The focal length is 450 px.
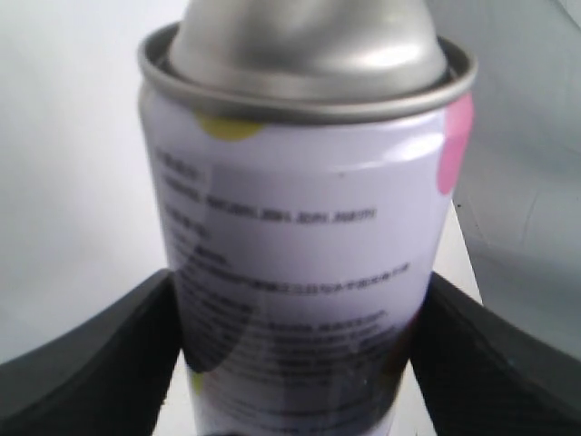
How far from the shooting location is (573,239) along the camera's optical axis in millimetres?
753

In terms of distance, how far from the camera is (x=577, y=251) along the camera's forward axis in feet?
2.488

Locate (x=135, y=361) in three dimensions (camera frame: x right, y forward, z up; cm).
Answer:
(-3.1, 9.2, -3.3)

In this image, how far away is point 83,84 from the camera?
18.8cm

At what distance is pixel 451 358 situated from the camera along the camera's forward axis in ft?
0.311

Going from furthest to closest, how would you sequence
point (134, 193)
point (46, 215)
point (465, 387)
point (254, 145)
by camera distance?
point (134, 193)
point (46, 215)
point (465, 387)
point (254, 145)

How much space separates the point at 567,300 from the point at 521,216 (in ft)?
0.606

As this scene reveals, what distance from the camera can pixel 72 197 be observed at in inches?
7.09

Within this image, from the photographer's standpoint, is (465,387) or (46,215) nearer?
(465,387)

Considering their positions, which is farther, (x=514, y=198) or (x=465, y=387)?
(x=514, y=198)

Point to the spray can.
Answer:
[291,226]

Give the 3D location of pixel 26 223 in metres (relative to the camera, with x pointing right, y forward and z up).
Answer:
(-0.097, 0.167, -0.009)

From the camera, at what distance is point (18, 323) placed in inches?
6.37

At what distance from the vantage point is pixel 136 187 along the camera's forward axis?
202 millimetres

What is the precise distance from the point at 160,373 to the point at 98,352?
0.033 meters

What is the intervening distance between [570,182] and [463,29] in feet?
0.958

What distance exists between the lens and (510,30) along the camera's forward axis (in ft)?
2.116

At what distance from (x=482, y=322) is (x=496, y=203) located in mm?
767
